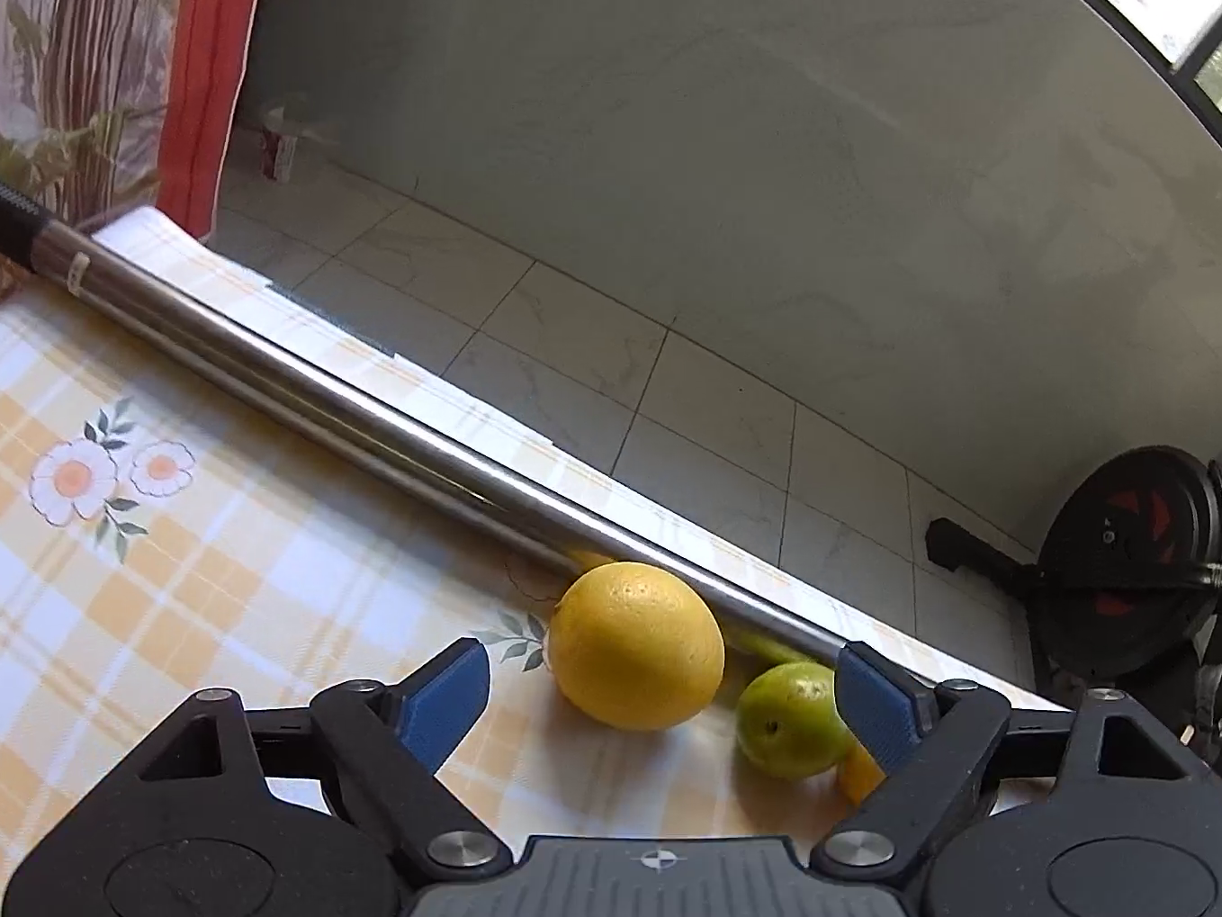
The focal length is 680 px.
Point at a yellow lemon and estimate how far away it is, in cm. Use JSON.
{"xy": [638, 643], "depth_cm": 20.7}
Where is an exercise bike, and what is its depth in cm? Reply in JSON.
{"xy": [1142, 549], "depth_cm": 99.5}
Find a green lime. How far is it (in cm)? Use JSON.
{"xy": [786, 720], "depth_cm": 23.3}
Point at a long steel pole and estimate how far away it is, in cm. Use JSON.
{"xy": [359, 414], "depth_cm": 23.7}
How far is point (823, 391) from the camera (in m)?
1.344
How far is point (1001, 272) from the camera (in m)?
1.077
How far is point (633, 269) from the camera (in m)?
1.248
